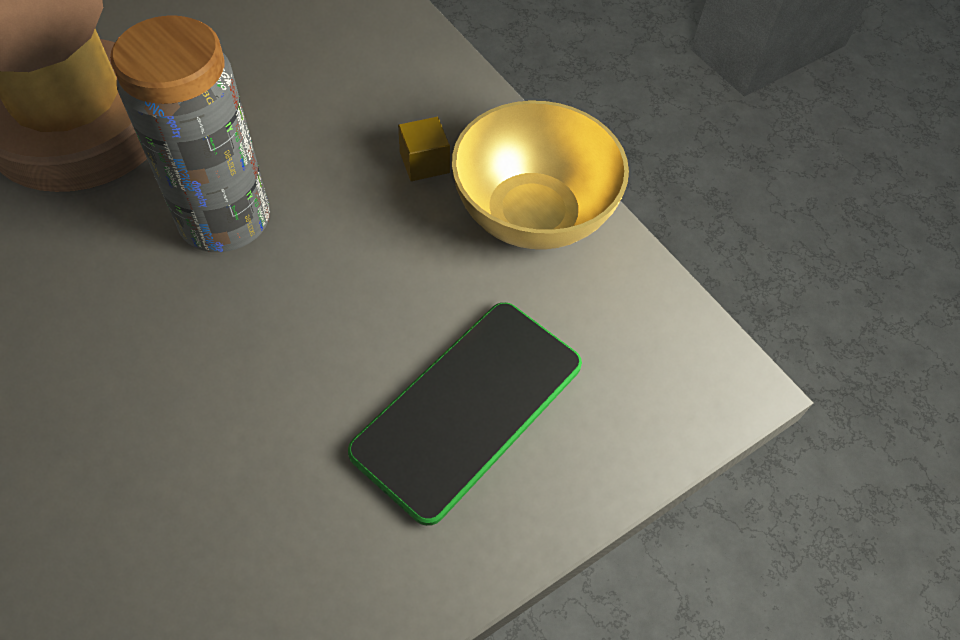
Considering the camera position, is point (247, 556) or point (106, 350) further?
point (106, 350)

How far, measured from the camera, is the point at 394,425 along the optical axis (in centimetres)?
49.4

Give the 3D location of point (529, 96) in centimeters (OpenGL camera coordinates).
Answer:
(10.8, 49.0, -180.7)

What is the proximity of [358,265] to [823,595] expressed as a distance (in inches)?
40.56

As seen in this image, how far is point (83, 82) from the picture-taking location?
1.821 feet

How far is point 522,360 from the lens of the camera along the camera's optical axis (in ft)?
1.71

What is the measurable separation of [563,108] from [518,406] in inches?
8.66

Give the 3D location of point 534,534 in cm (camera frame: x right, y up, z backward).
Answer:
(3.1, -12.2, -47.1)

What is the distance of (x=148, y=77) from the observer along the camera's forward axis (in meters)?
0.44

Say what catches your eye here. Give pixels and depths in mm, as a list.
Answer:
- bowl (539, 173): 608 mm
- phone (464, 412): 500 mm

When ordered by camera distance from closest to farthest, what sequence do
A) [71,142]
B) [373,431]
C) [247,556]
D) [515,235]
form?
[247,556] < [373,431] < [515,235] < [71,142]

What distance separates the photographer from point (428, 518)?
465 mm

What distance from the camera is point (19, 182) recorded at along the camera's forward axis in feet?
1.91

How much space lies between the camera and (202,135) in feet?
1.55

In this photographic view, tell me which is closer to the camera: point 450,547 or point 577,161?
point 450,547

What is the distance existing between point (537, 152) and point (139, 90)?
0.912 ft

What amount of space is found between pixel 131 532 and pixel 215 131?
0.23 metres

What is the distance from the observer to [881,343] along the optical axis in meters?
1.50
